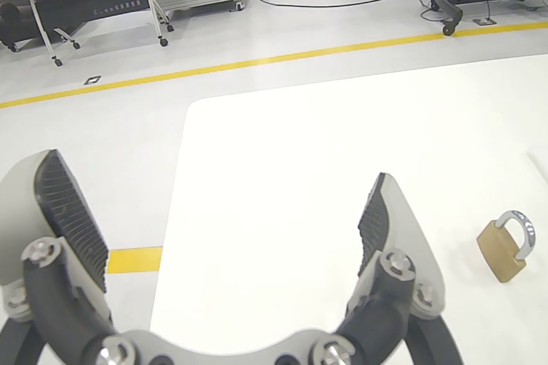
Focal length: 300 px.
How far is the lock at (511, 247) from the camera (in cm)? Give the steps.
True size ≈ 4.2 cm
Opposite edges: (493, 220), (524, 266)
Size in the image = √((524 − 493)² + (266 − 220)²) = 55 px
Depth = focal length × true size ÷ size in the image = 300 × 4.2 ÷ 55 = 22.9 cm
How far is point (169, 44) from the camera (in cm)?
259.7
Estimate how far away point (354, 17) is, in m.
2.386
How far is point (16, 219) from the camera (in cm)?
8.4
